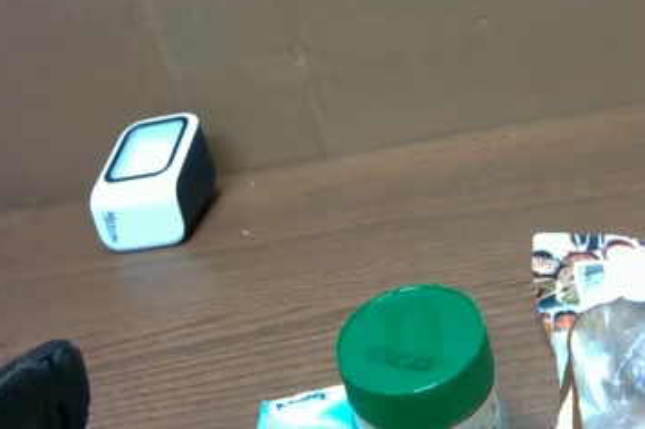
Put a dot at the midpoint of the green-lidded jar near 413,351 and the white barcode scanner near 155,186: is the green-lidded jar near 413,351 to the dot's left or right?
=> right
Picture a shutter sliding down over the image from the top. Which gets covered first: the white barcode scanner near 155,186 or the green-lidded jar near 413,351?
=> the white barcode scanner
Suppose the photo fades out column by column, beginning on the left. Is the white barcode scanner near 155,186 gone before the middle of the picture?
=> yes
